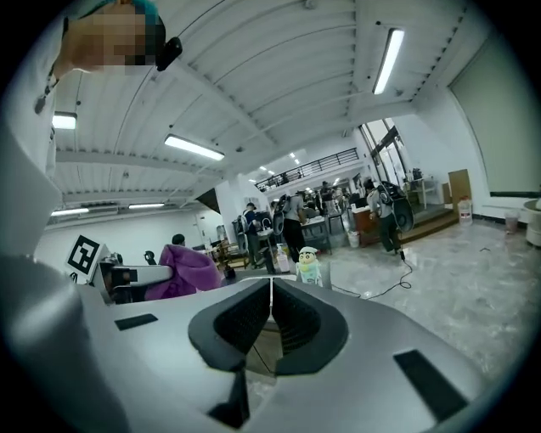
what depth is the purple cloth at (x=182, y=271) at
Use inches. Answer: About 7.1 in from the camera.
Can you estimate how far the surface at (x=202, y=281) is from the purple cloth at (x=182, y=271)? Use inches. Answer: The distance is about 1.5 in.
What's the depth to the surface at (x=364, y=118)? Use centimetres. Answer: Depth: 207.0 cm.
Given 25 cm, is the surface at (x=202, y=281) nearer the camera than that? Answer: Yes.
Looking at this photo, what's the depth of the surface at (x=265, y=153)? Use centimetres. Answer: I'd say 308.0 cm.
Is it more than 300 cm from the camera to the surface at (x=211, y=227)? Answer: Yes.
